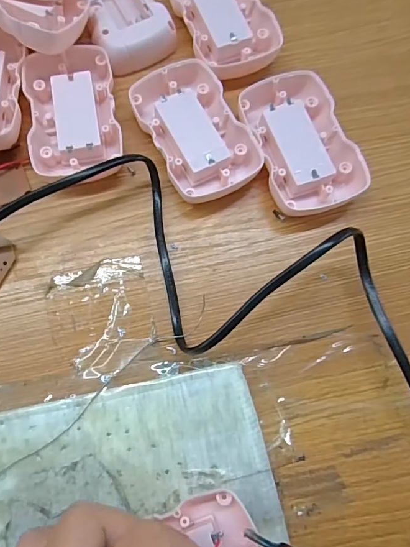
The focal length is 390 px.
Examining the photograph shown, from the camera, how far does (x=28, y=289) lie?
0.22m

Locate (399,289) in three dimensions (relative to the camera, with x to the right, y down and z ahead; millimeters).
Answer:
(111, 10, 234)

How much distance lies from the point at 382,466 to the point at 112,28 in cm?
30.2

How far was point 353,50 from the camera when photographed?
0.28 meters

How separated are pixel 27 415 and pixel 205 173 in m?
0.17

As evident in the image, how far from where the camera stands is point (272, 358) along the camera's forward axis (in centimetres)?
21.5

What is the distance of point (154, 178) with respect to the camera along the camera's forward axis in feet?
0.77

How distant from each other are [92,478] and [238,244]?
15.1cm

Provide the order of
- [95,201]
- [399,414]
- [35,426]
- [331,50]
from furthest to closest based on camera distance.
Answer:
[331,50] → [95,201] → [399,414] → [35,426]

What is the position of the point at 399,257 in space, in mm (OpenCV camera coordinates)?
(115, -9, 242)

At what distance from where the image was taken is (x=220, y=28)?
0.852 ft

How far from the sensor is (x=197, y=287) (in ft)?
0.74

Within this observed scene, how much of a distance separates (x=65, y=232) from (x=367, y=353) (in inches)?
7.40

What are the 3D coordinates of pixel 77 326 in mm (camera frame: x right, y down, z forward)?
(-72, 30, 212)

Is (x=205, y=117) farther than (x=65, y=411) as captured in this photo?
Yes

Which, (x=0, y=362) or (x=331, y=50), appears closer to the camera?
(x=0, y=362)

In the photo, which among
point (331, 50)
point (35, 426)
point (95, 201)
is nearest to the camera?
point (35, 426)

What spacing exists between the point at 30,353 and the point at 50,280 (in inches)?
1.69

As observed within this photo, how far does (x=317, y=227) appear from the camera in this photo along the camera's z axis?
0.794 ft

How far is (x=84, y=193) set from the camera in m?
0.24

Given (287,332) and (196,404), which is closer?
(196,404)

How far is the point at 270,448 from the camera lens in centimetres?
20.0

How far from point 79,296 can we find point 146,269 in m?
0.04
